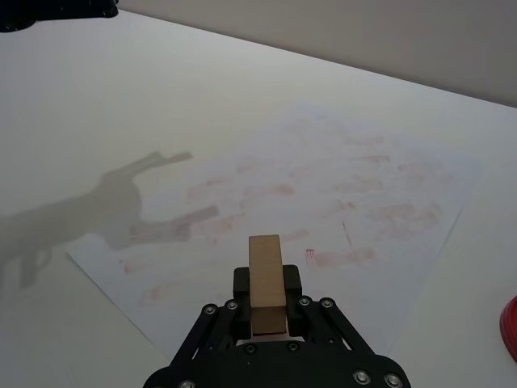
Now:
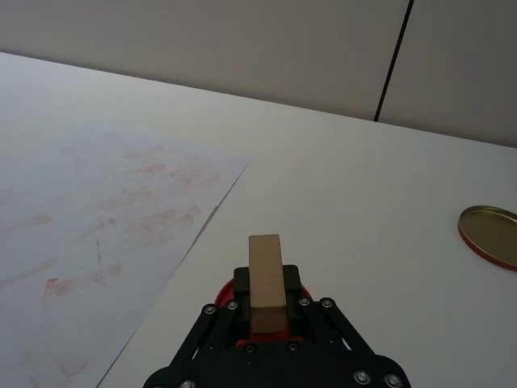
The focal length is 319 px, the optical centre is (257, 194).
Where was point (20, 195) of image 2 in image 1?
[259, 165]
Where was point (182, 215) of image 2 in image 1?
[422, 212]
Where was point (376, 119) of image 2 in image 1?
out of view
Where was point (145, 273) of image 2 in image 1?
[400, 264]
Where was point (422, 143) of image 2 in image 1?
out of view
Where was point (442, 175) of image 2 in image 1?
out of view
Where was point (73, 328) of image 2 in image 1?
[342, 302]
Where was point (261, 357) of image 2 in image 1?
on the gripper
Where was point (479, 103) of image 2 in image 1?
out of view
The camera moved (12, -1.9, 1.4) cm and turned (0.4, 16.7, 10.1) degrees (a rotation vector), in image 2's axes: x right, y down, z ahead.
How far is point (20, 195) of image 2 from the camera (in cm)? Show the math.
Match in image 1: (259, 165)
Lens distortion: small
Without the rotation = (259, 165) rotated by (-0.4, -16.7, -10.1) degrees = (159, 175)
Shift in x = 159 - 20 = 139 px
Pixels from centre = 159 - 257 = -98 px
Depth = (focal length × move right - pixels from centre × move ahead) / shift = (319 × 12 - (-98) × 1.4) / 139 = (3828 - (-137.2)) / 139 = 3965.2 / 139 = 28.5 cm
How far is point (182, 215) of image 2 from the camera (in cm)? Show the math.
Match in image 1: (422, 212)
Lens distortion: small
Without the rotation = (422, 212) rotated by (-0.4, -16.7, -10.1) degrees = (318, 194)
Shift in x = 318 - 182 = 136 px
Pixels from centre = 318 - 257 = 61 px
Depth = (focal length × move right - pixels from centre × move ahead) / shift = (319 × 12 - 61 × 1.4) / 136 = (3828 - 85.4) / 136 = 3742.6 / 136 = 27.5 cm
